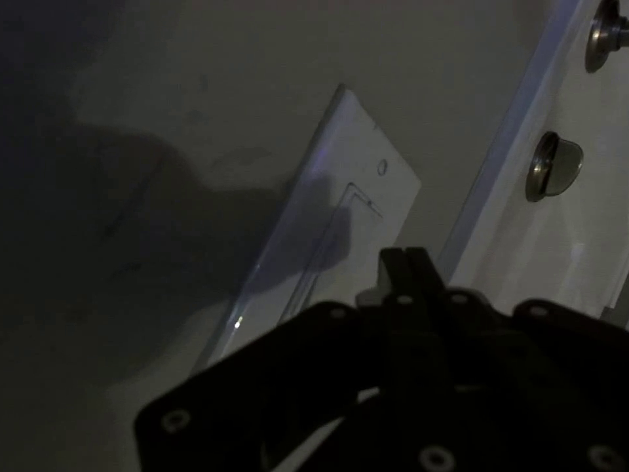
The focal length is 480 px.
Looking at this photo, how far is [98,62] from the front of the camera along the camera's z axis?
117 millimetres

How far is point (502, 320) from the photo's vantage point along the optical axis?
0.121 m

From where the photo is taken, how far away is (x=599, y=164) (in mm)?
628

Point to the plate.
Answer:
(350, 138)

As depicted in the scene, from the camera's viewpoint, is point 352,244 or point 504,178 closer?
point 352,244

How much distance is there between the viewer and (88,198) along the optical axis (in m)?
0.124

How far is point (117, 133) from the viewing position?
125 millimetres

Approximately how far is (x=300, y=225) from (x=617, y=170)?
2.416 ft

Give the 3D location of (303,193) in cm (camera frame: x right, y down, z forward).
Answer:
(-0.4, -1.6, 18.0)

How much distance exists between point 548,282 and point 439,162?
436 mm

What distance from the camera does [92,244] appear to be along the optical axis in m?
0.128

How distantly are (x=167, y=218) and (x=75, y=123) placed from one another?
0.037 meters

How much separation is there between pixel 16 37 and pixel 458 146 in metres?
0.220

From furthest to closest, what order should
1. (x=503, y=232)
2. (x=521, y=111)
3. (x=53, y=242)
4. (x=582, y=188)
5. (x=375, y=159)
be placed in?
(x=582, y=188)
(x=503, y=232)
(x=521, y=111)
(x=375, y=159)
(x=53, y=242)

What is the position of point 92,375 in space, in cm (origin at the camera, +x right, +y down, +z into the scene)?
(-6.4, 4.0, 14.0)

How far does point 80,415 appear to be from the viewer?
0.461ft

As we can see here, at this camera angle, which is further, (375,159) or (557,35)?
(557,35)

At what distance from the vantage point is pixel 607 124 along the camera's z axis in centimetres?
59.8
